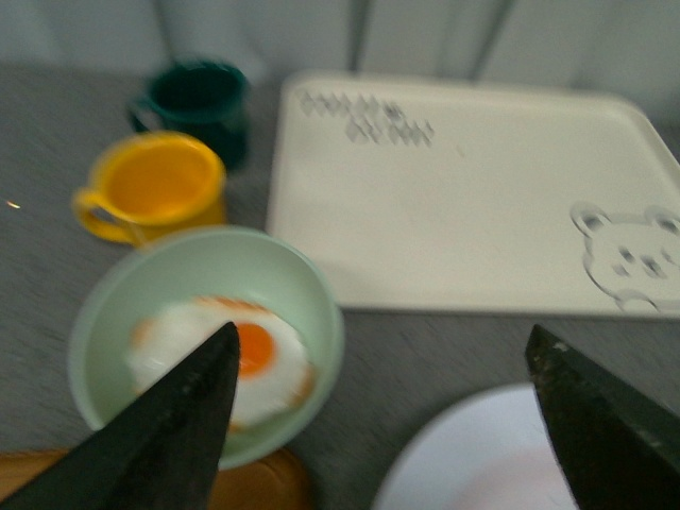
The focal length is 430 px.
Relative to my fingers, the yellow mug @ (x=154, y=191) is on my left.
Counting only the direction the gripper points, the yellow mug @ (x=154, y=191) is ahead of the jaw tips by 0.202 metres.
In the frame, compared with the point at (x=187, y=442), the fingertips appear higher.
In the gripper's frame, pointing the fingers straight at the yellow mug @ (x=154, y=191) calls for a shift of 0.140 metres to the left and 0.039 metres down.
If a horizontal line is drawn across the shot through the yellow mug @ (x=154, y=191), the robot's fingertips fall below it.
